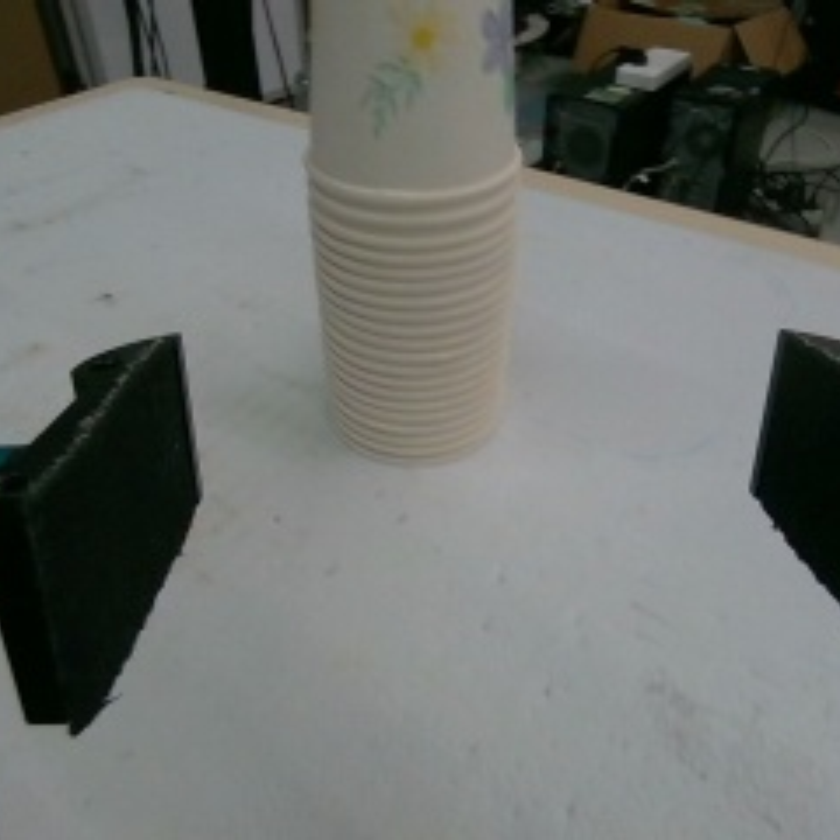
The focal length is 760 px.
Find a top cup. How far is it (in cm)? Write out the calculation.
Location: (414, 57)
Endpoints: (313, 94), (512, 94)
Size in the image = 512 - 313 = 199 px
True size ≈ 5.9 cm
Depth = focal length * true size / size in the image = 760 * 5.9 / 199 = 22.5 cm
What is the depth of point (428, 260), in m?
0.239
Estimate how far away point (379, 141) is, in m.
0.218
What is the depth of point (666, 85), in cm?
160.6
